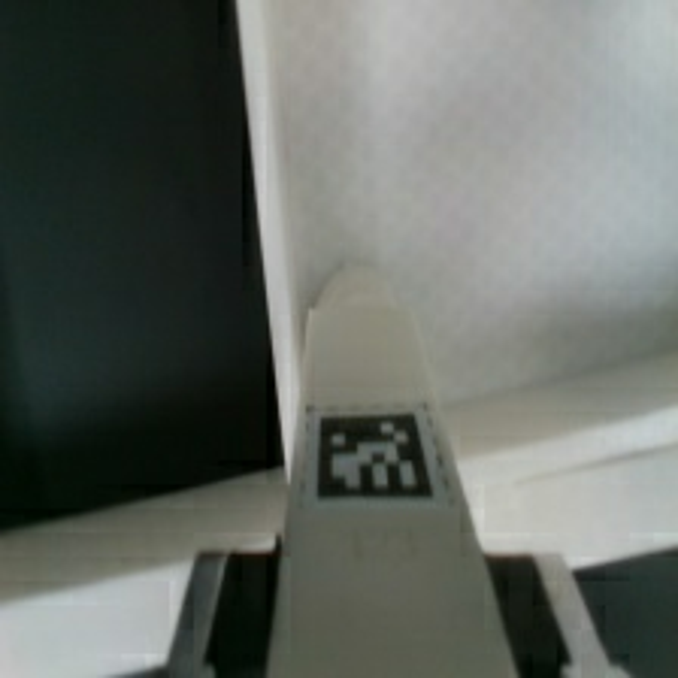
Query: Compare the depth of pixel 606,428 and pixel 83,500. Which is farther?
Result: pixel 83,500
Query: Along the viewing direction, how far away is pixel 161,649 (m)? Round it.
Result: 0.16
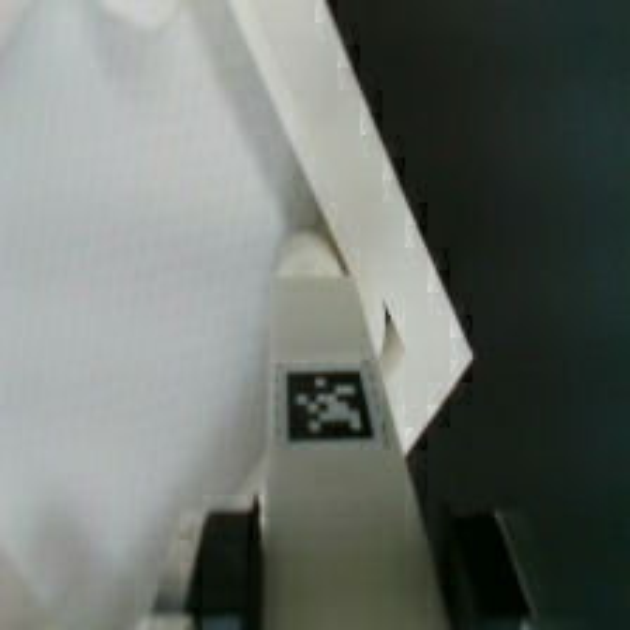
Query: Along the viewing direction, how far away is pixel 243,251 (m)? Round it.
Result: 0.19
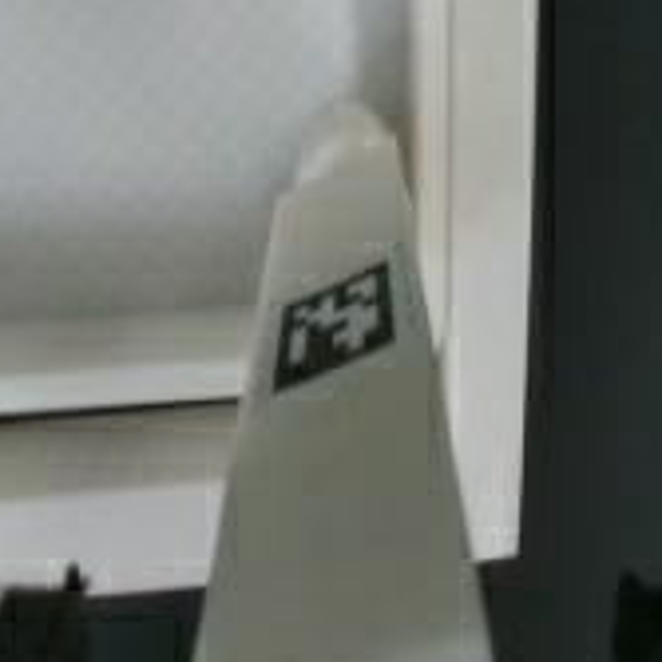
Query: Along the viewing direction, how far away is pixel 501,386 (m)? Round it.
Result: 0.18
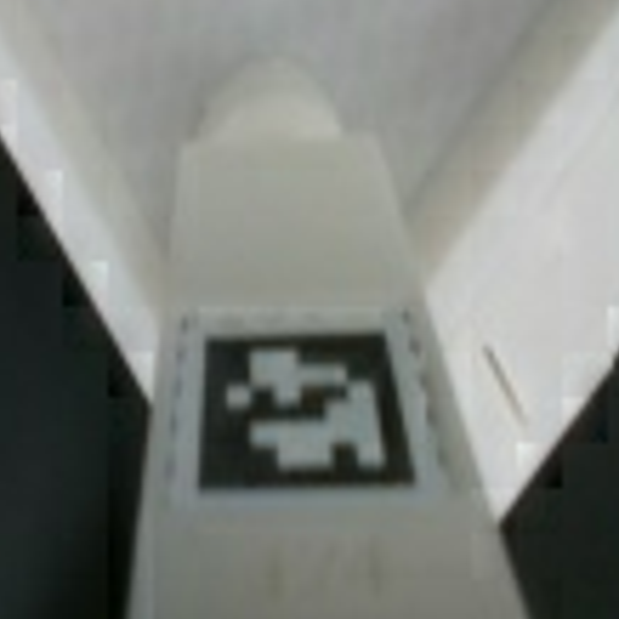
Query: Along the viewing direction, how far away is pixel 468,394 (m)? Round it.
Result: 0.16
